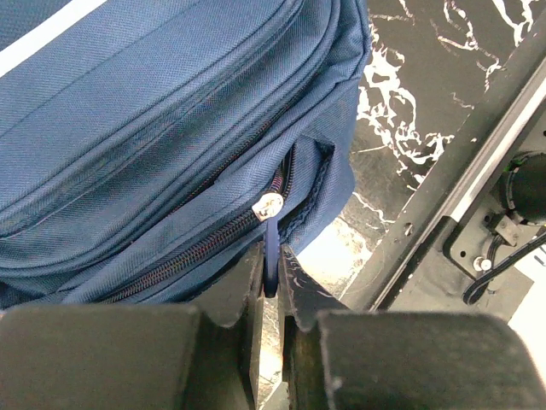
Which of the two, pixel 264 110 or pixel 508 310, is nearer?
pixel 264 110

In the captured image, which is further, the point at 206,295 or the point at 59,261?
the point at 59,261

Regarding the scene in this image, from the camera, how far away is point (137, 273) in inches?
5.34

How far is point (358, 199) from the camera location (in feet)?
0.950

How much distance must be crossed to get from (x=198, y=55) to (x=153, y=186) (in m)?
0.057

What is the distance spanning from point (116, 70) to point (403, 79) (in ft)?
0.800

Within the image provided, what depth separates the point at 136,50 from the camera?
0.134 metres

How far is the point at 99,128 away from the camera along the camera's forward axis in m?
0.129

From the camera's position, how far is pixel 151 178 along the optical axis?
0.140 metres

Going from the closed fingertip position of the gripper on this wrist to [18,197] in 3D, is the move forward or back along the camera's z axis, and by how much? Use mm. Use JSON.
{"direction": "back", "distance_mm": 26}

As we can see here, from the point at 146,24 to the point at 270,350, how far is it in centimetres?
25.1

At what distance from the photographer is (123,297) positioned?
0.454ft

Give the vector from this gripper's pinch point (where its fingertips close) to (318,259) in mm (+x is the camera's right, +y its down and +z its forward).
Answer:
(40, 25, 137)

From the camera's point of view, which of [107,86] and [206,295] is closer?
[206,295]

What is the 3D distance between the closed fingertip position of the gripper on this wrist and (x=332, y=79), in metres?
0.087

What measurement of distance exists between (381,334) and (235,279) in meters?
0.068

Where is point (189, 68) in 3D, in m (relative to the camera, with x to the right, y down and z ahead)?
(-0.034, -0.056, 0.134)

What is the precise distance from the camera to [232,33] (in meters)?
0.137

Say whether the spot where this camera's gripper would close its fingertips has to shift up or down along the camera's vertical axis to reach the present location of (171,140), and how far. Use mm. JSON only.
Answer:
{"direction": "up", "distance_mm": 48}

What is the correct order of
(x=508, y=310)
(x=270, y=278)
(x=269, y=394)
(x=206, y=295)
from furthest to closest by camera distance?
1. (x=508, y=310)
2. (x=269, y=394)
3. (x=270, y=278)
4. (x=206, y=295)

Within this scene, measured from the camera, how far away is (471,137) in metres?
0.319

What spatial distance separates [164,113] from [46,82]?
48 mm

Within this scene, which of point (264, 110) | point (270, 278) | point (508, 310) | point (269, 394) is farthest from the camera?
point (508, 310)

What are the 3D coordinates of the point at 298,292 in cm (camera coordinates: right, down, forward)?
(0.7, 2.4, 9.4)

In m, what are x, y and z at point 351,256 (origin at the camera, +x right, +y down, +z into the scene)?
(0.067, 0.042, 0.292)

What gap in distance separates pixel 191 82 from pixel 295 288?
92mm

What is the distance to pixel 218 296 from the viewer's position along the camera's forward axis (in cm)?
8.5
